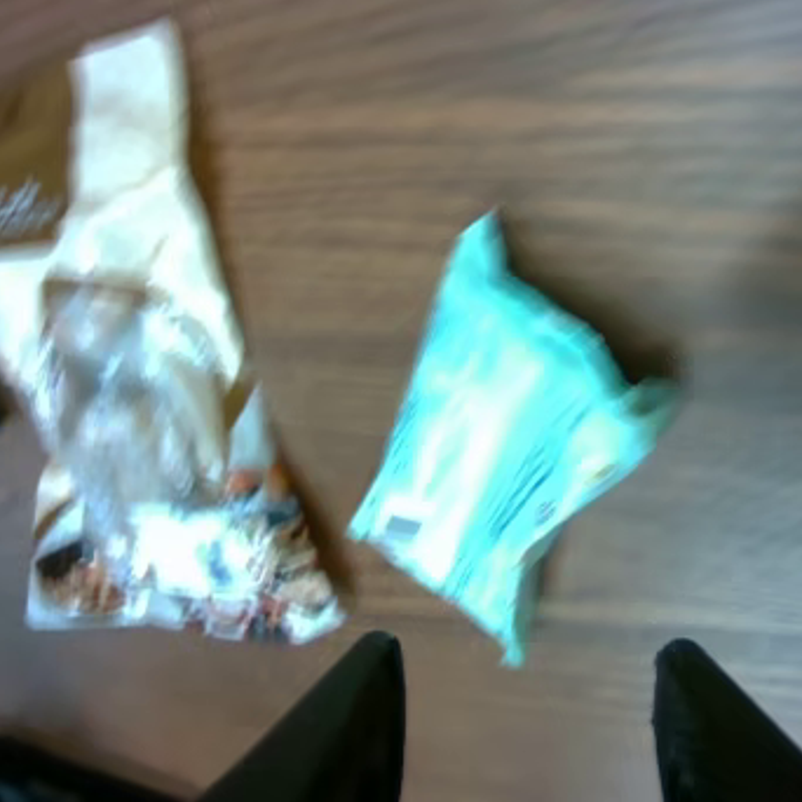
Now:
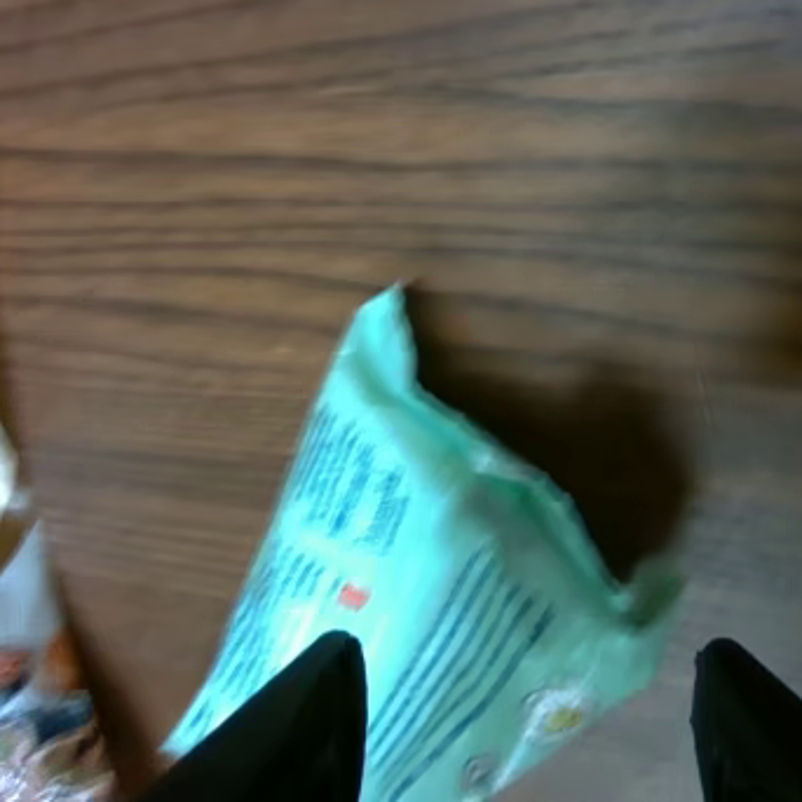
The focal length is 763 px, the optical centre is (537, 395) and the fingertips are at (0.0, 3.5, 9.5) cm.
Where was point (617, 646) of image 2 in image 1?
[627, 427]
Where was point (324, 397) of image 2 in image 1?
[442, 290]
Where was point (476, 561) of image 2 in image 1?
[537, 377]
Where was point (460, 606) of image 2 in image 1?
[529, 406]
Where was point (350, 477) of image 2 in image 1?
[461, 339]
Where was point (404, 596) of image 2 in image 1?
[498, 412]
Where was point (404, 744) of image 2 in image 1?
[503, 504]
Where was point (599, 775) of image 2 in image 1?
[634, 540]
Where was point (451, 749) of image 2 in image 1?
[529, 501]
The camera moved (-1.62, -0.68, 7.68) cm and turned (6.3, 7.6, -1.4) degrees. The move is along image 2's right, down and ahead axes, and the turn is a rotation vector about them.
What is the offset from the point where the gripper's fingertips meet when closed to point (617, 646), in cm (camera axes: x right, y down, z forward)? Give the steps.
In image 1: (627, 427)
Lens distortion: small
With the camera's turn undone = (627, 427) rotated by (-6.3, -7.6, 1.4) degrees = (524, 512)
Shift in y = 512 − 646 = -134 px
Pixels from centre = 512 − 395 = 117 px
Depth = (focal length × move down − pixels from centre × move ahead) / shift = (763 × (-0.68) − 117 × 7.68) / (-134) = (-518.84 − 898.56) / (-134) = -1417.4 / (-134) = 10.6 cm
Right of the camera = (x − centre x) × depth / focal length = (617 − 537) × 10.6 / 763 = 1.1 cm
Down from the camera = (y − centre y) × depth / focal length = (646 − 395) × 10.6 / 763 = 3.5 cm
Offset = (right, down, depth) − fingertips = (1.1, 3.5, 10.6) − (0.0, 3.5, 9.5) = (1.1, 0.0, 1.1) cm
Between the fingers? maybe
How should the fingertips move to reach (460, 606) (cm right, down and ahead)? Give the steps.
In image 1: (529, 406)
Lens distortion: small
With the camera's turn undone = (529, 406) rotated by (-6.3, -7.6, 1.4) degrees = (425, 490)
Shift in y = 490 − 606 = -116 px
Pixels from centre = 490 − 395 = 95 px
Depth = (focal length × move down − pixels from centre × move ahead) / shift = (763 × (-0.68) − 95 × 7.68) / (-116) = (-518.84 − 729.6) / (-116) = -1248.44 / (-116) = 10.8 cm
Right of the camera = (x − centre x) × depth / focal length = (460 − 537) × 10.8 / 763 = -1.1 cm
Down from the camera = (y − centre y) × depth / focal length = (606 − 395) × 10.8 / 763 = 3.0 cm
Offset = (right, down, depth) − fingertips = (-1.1, 3.0, 10.8) − (0.0, 3.5, 9.5) = (-1.1, -0.5, 1.3) cm
Between the fingers? maybe
